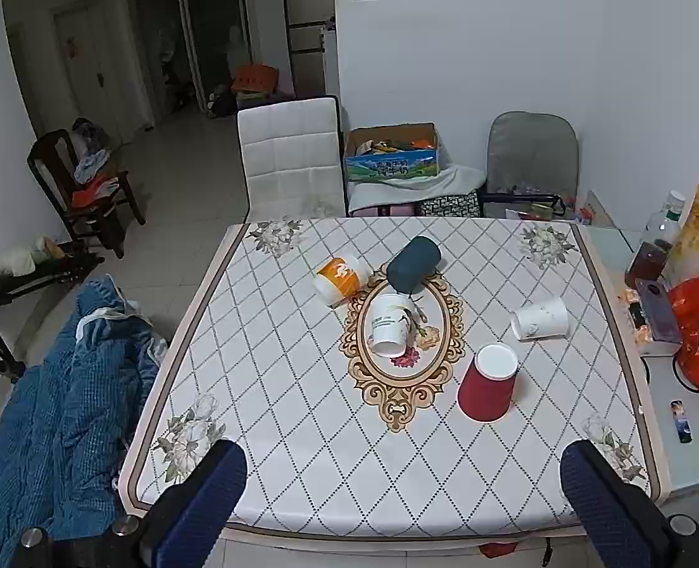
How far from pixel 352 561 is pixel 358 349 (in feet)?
2.600

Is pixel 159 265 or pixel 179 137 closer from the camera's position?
pixel 159 265

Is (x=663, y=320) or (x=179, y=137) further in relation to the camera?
(x=179, y=137)

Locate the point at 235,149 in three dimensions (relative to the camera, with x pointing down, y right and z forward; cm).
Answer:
(-122.4, -104.4, 327.2)

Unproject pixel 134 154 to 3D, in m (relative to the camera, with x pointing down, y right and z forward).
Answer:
(-1.498, -2.438, 3.725)

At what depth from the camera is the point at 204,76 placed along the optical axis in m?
4.011

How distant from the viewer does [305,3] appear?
10.693 ft

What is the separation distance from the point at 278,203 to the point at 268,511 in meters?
1.303

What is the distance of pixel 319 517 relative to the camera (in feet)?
1.504

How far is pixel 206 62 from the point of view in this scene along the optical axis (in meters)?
3.925

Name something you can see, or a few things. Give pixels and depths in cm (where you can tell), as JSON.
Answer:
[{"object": "dark teal cup", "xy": [414, 271], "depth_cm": 71.3}, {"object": "white printed cup", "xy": [391, 325], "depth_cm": 61.8}, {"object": "patterned table", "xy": [283, 456], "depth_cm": 53.1}, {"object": "box", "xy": [391, 151], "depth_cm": 142.3}, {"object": "red cup", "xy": [487, 383], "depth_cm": 48.4}, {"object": "blue blanket", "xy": [61, 437]}]

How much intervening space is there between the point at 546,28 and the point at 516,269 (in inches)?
41.60

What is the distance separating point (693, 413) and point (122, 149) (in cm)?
527.2

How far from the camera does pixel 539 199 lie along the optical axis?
4.594 feet

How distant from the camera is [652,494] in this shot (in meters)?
0.385

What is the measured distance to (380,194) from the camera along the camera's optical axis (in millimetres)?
1435

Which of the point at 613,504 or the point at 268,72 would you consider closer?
the point at 613,504

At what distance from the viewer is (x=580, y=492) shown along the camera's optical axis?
81 millimetres
